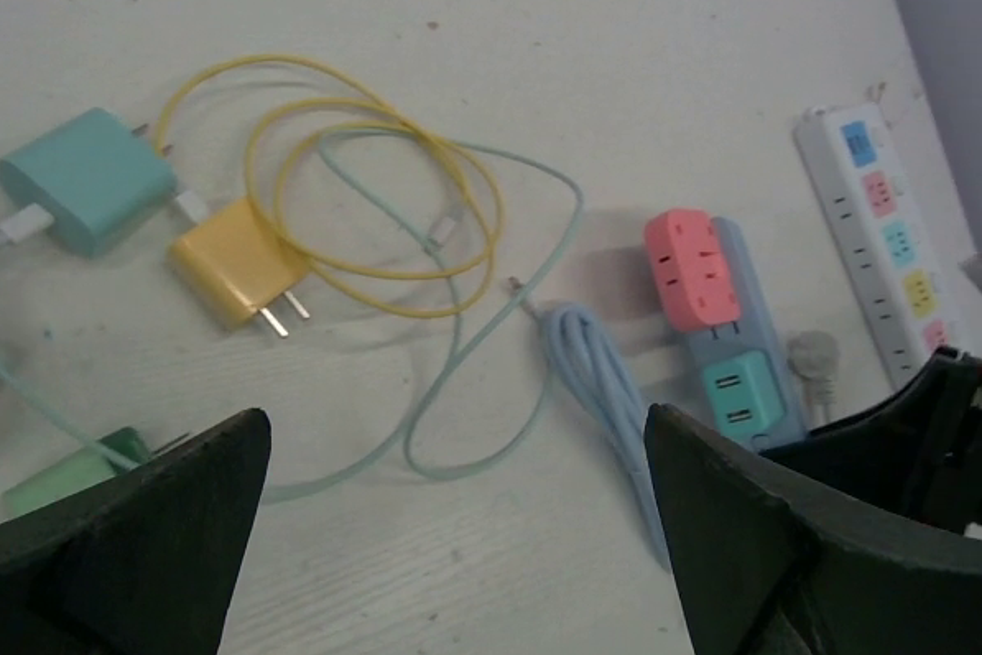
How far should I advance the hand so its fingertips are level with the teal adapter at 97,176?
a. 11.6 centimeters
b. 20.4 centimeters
a
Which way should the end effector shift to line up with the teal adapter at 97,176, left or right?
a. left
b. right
a
